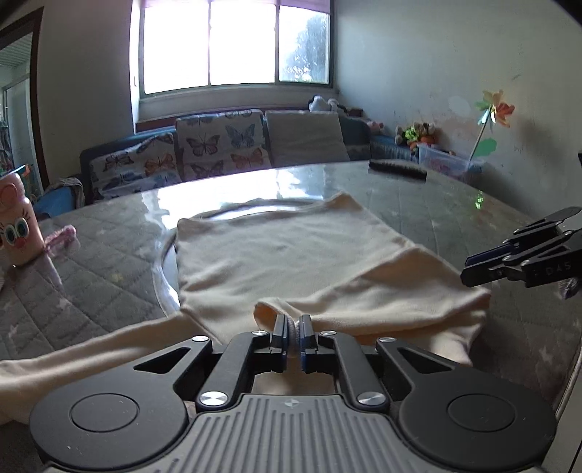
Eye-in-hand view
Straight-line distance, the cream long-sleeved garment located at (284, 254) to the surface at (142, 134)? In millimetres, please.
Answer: roughly 1809 millimetres
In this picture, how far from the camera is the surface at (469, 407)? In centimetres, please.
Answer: 4.9 centimetres.
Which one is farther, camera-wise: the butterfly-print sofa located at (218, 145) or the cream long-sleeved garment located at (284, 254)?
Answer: Probably the butterfly-print sofa.
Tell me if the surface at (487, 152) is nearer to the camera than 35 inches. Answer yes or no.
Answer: no
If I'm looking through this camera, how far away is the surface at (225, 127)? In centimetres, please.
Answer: It's 163.9 centimetres away.
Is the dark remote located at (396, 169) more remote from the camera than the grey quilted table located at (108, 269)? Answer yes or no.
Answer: yes
